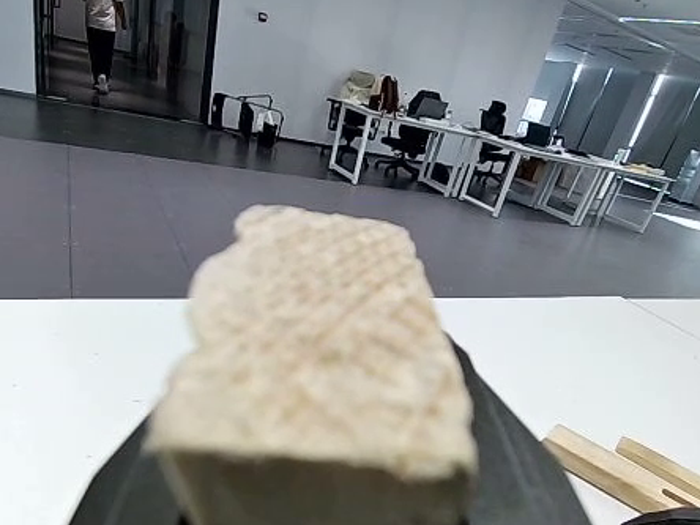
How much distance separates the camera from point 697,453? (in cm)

Roughly 49.4 cm from the viewpoint.

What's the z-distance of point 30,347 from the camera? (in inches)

16.6 in from the camera.

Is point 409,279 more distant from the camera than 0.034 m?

Yes

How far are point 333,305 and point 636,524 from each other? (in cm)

I'd say 34.1 cm.

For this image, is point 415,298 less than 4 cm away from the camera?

No

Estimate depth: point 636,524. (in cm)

Looks like 29.1 cm.

